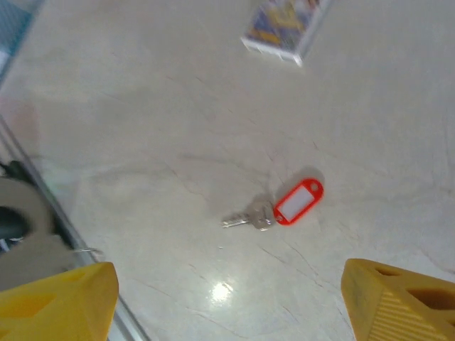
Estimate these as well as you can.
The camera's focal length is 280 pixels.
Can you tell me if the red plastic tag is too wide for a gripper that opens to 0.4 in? yes
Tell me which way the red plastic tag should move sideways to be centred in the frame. left
